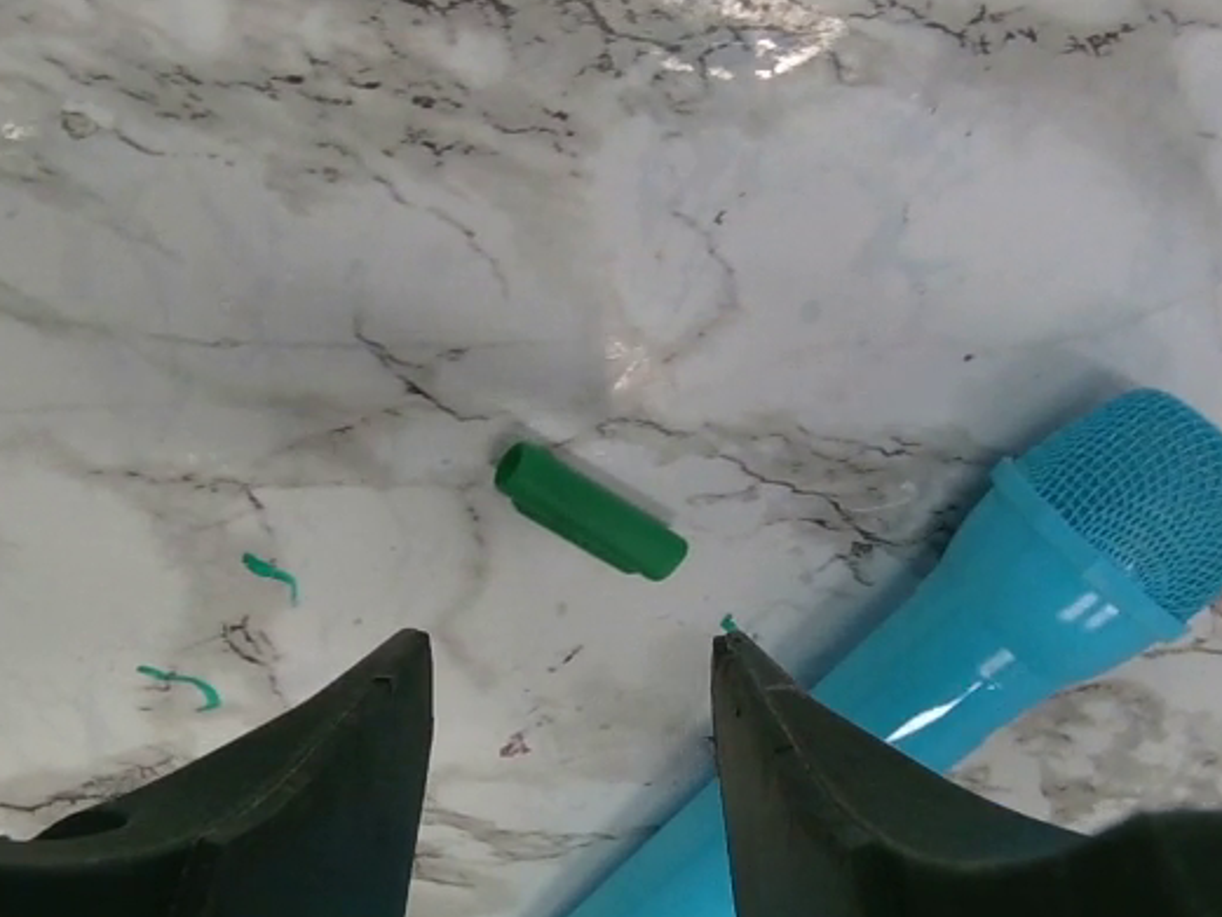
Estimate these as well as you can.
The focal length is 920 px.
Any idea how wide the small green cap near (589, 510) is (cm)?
1.3 cm
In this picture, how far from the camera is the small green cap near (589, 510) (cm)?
18.4 cm
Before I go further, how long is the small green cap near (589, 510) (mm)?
43 mm
